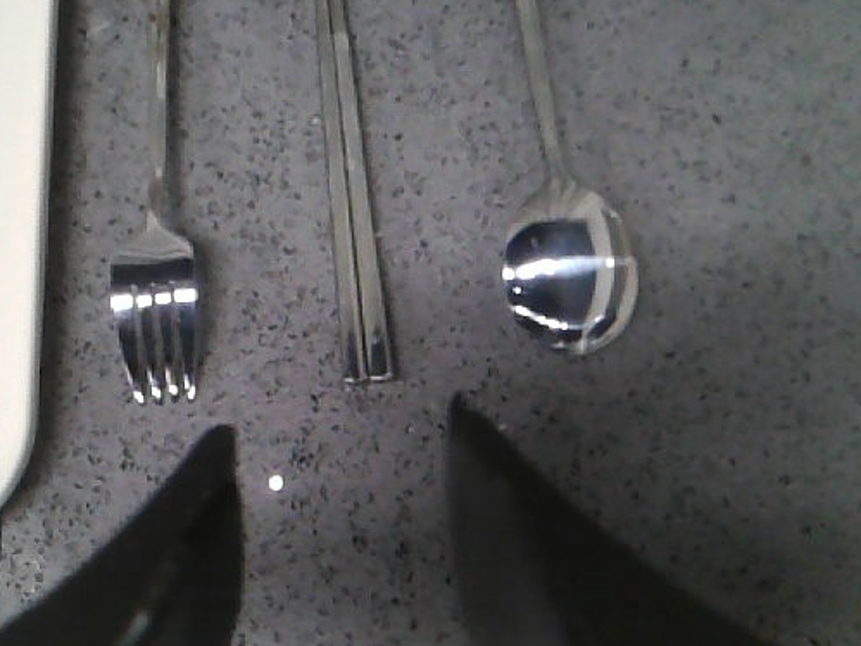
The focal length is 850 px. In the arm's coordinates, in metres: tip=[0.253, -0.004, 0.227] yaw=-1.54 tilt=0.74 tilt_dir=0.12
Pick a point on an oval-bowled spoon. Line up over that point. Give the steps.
Oval-bowled spoon: pixel (570, 266)
Where the gripper would land: (387, 531)
Offset right in the picture ≈ 0.055 m
Offset up in the picture ≈ 0.070 m
Picture right, in the arm's axes = (cos(yaw), sin(yaw)) = (cos(-1.54), sin(-1.54)) = (0.031, -1.000)
Picture up, in the arm's axes = (-sin(yaw), cos(yaw)) = (1.000, 0.031)
Move = offset right × picture right + offset up × picture up = 0.055 × (0.031, -1.000) + 0.070 × (1.000, 0.031) = (0.072, -0.053) m
Goal = tip + move = (0.253, -0.004) + (0.072, -0.053) = (0.325, -0.057) m
Length of the move = √(0.072² + (-0.053)²) = 0.089 m
Lined up before moving (within 0.02 m)? 0.089 ≥ 0.02, so no
